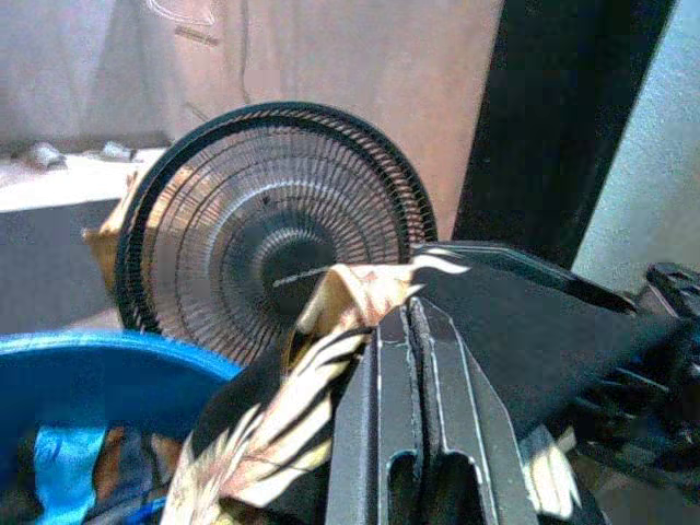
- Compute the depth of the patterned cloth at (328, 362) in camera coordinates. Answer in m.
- approx. 0.098 m
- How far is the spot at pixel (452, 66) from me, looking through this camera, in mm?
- approx. 541 mm
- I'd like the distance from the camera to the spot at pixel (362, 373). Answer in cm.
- approx. 8.2 cm
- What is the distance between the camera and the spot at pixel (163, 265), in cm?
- approx. 40.9 cm
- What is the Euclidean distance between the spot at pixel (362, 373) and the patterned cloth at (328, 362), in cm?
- approx. 1.8 cm
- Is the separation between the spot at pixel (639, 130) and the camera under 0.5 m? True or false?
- true
